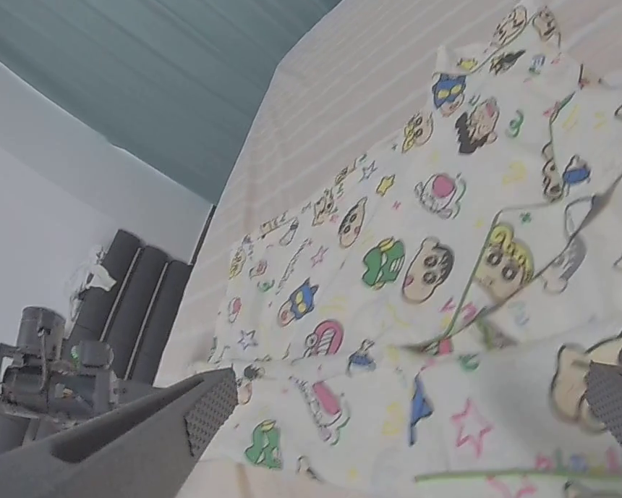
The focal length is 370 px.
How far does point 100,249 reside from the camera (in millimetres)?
2089

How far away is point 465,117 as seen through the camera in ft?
0.985

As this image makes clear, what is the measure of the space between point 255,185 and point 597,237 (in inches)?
25.80

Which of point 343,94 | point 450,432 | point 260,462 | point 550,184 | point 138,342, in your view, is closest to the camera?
point 450,432

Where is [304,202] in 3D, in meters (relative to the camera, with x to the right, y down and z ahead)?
(-0.009, -0.064, 0.520)

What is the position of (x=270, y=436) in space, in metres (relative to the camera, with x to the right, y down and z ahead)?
(-0.038, 0.156, 0.308)

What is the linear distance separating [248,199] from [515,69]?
58.2 cm

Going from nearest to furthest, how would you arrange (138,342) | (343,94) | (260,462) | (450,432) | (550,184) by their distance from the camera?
(450,432) < (550,184) < (260,462) < (343,94) < (138,342)

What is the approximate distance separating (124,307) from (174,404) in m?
2.187

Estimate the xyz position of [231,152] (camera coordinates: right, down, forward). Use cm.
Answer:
(-49.6, -56.7, 224.2)

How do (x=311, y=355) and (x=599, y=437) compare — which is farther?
(x=311, y=355)

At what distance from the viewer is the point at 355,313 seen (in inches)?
12.72

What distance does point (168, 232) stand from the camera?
2354mm

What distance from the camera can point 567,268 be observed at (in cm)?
18.3

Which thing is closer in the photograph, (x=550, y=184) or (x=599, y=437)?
(x=599, y=437)

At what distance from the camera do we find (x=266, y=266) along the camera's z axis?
52.4 cm

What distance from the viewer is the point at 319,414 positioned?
0.271 metres

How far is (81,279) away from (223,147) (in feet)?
3.587

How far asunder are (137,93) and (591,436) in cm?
230.1

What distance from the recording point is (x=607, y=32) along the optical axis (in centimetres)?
20.7

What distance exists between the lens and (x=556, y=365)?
137mm

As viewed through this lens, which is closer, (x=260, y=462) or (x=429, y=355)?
(x=429, y=355)

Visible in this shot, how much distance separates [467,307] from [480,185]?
107 mm
